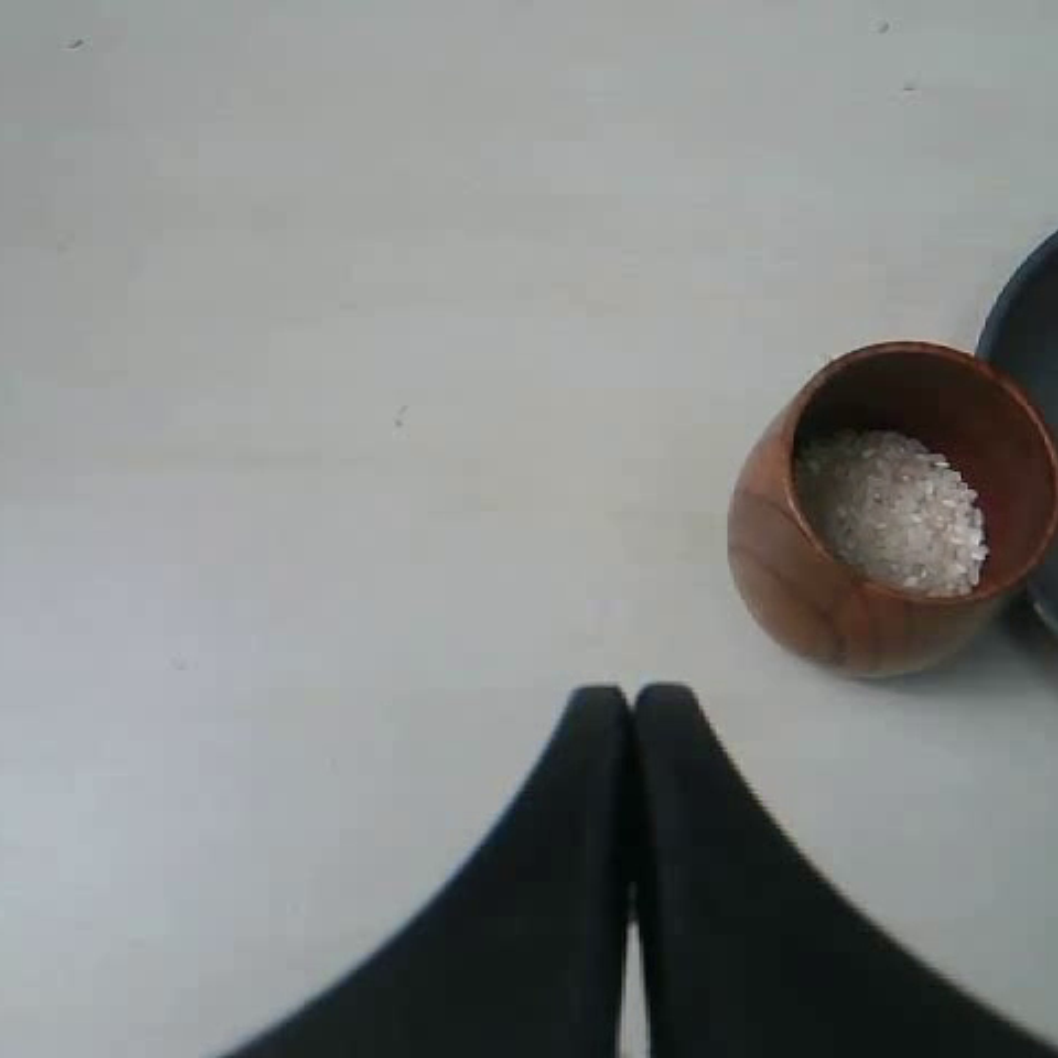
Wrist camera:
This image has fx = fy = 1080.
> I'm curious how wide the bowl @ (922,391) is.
9 centimetres
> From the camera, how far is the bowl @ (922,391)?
28 centimetres
